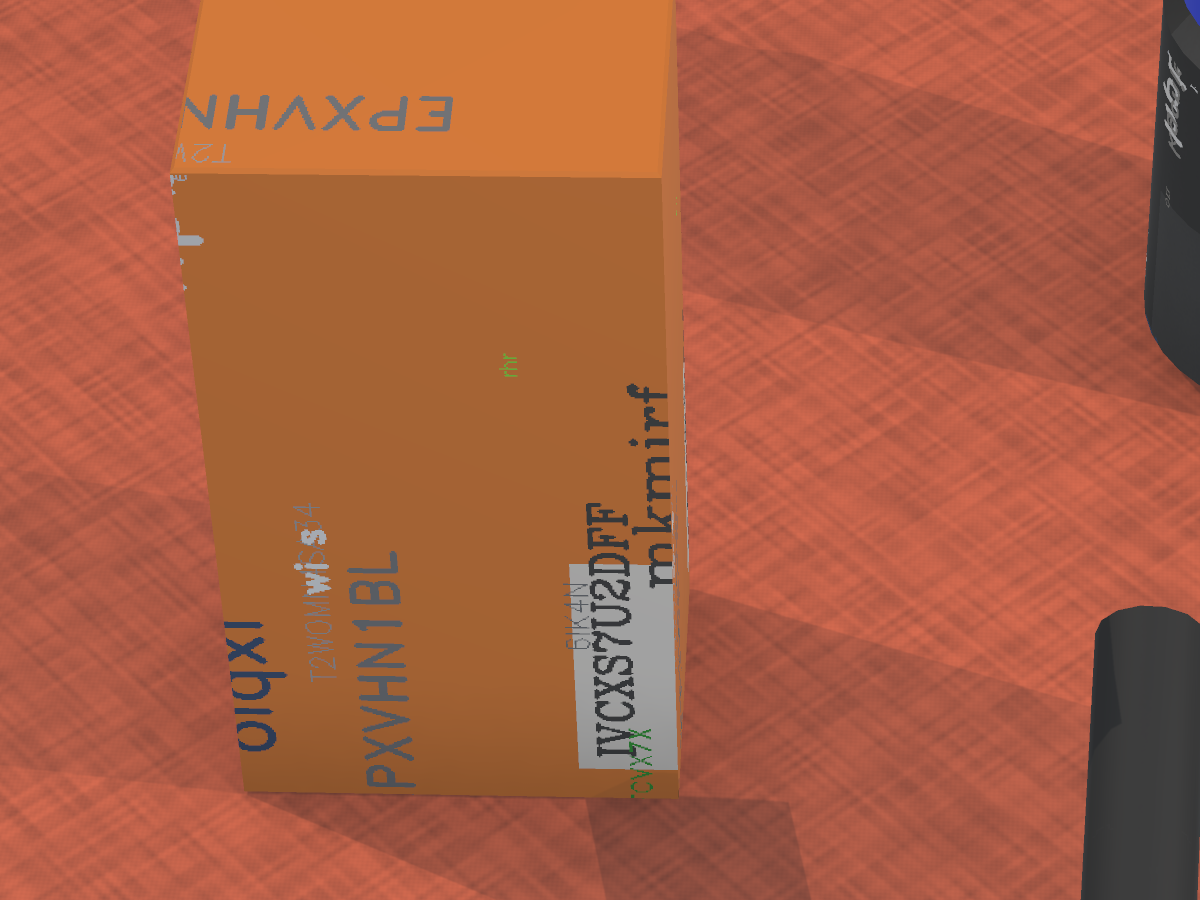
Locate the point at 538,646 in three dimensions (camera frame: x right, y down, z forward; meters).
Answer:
(-0.013, 0.040, 0.970)

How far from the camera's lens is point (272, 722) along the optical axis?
99.0 centimetres

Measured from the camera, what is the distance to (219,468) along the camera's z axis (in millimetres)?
939

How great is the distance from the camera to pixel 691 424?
1083 millimetres

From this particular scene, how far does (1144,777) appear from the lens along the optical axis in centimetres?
90.9

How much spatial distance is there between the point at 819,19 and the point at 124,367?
0.674 feet

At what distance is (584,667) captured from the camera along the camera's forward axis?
97.3cm

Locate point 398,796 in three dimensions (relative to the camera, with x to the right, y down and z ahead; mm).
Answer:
(-42, 73, 1003)

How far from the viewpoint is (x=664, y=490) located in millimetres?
937

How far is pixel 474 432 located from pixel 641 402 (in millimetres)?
34

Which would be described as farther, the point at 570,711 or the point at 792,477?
the point at 792,477

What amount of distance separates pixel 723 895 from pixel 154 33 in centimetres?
31.9

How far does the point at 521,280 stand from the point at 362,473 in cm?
6.1

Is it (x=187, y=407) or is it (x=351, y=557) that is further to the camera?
(x=187, y=407)

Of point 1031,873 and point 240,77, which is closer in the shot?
point 240,77

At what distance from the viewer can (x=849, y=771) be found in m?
1.005

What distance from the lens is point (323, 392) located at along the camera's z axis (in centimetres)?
92.4
